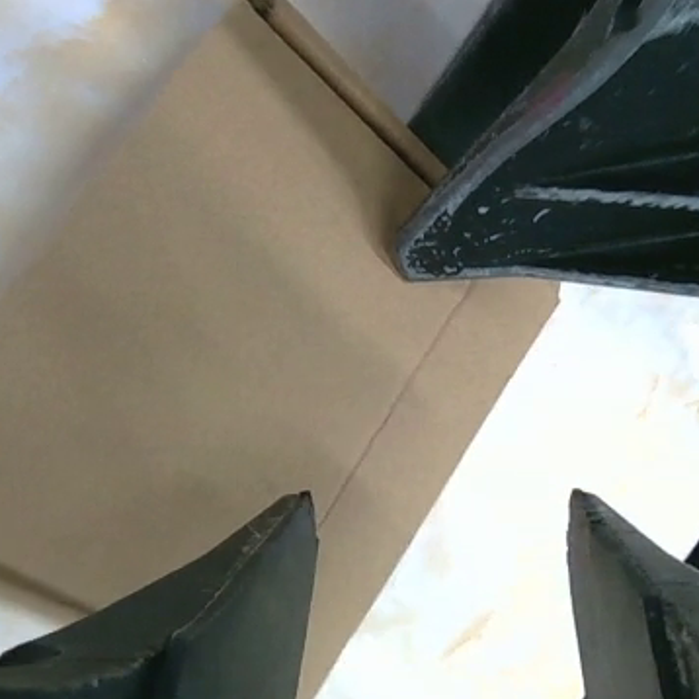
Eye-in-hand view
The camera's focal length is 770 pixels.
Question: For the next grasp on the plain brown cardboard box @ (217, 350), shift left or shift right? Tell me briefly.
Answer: Left.

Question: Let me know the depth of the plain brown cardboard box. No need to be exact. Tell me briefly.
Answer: It's 16 cm away.

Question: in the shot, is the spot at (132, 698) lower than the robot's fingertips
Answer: Yes.

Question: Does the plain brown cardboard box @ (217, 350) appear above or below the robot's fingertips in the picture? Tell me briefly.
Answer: The plain brown cardboard box @ (217, 350) appears above the robot's fingertips in the picture.

